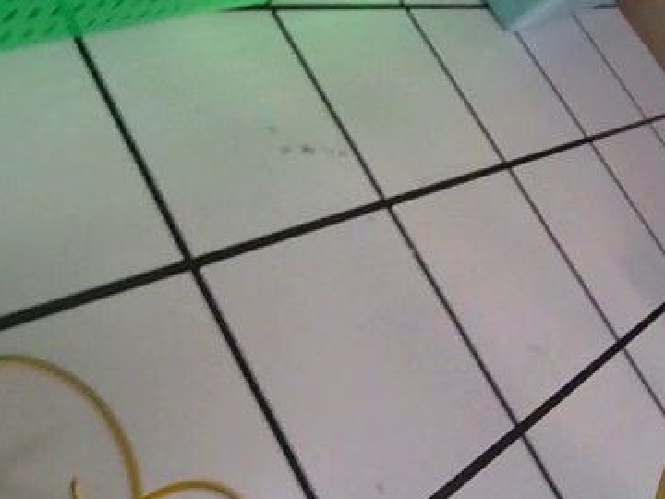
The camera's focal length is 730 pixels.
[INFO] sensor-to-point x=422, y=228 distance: 0.302 m
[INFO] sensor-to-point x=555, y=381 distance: 0.308 m
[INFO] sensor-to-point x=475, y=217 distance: 0.330 m
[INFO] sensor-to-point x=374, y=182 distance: 0.299 m
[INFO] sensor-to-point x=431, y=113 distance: 0.349 m
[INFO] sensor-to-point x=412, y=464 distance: 0.241 m
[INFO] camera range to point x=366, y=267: 0.272 m
